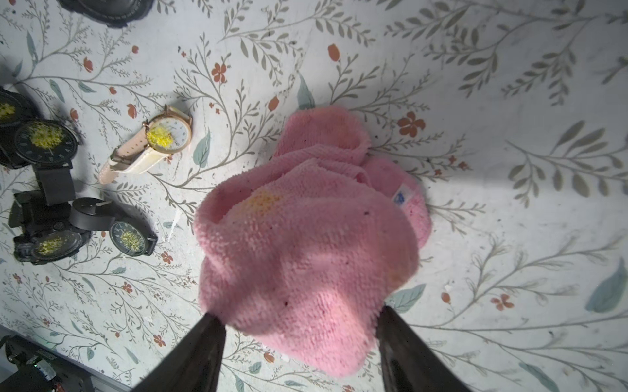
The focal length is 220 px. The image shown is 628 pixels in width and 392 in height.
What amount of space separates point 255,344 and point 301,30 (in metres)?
0.26

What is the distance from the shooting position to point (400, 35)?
0.419 feet

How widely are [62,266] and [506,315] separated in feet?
1.60

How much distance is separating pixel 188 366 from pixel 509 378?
0.726ft

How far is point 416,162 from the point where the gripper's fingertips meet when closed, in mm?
110

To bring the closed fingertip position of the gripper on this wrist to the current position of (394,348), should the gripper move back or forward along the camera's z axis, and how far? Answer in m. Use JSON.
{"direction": "back", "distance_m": 0.017}

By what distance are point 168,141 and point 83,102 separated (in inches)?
4.72

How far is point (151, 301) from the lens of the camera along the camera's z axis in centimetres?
26.1

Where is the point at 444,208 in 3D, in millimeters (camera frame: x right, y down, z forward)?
(92, 10, 144)

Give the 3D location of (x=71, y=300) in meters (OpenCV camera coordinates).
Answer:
(-0.333, 0.144, 0.314)

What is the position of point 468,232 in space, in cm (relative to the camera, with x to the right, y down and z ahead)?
(10.8, 2.4, 14.4)

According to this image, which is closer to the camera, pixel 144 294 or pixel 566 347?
pixel 566 347

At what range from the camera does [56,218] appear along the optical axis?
0.23 m

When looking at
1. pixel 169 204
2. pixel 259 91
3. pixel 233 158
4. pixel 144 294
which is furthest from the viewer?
pixel 144 294

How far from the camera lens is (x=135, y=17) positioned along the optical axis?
16.4cm

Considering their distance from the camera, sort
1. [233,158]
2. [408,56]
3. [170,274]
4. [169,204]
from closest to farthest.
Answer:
1. [408,56]
2. [233,158]
3. [169,204]
4. [170,274]

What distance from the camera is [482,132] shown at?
128mm

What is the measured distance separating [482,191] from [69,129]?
0.37 metres

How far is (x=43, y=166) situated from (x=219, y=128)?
0.18 m

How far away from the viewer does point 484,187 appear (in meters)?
0.14

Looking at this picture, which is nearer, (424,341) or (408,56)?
(408,56)

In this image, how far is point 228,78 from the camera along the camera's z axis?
0.538 ft

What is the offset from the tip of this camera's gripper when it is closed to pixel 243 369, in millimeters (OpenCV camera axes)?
(-67, 133, 149)

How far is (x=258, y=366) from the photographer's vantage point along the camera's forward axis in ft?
0.77

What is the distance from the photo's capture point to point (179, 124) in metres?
0.17

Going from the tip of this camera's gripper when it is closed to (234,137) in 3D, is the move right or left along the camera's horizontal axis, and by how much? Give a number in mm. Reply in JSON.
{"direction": "left", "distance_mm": 56}

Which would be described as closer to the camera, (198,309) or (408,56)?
(408,56)
